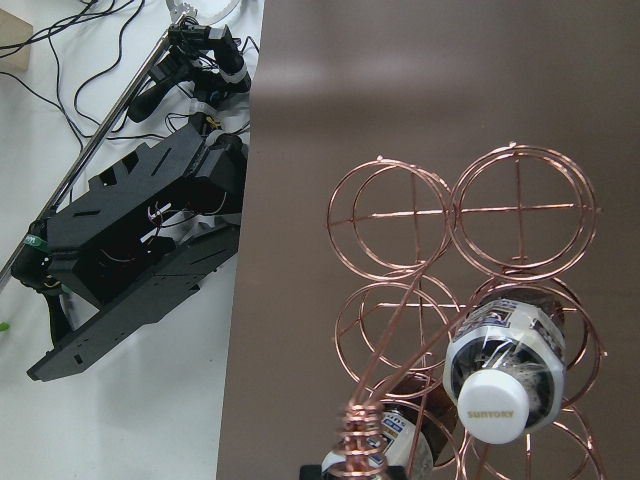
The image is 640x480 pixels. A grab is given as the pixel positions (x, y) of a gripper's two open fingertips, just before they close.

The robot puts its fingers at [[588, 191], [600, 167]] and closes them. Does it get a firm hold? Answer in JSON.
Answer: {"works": false, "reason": "slips"}

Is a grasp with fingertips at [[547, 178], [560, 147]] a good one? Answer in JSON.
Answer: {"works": true}

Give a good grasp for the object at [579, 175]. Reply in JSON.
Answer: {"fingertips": [[534, 172], [544, 141]]}

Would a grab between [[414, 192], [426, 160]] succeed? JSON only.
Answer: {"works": true}

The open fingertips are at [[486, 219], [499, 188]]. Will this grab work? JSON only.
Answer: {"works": false, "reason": "misses"}

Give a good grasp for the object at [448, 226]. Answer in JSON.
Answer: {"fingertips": [[418, 194], [431, 164]]}

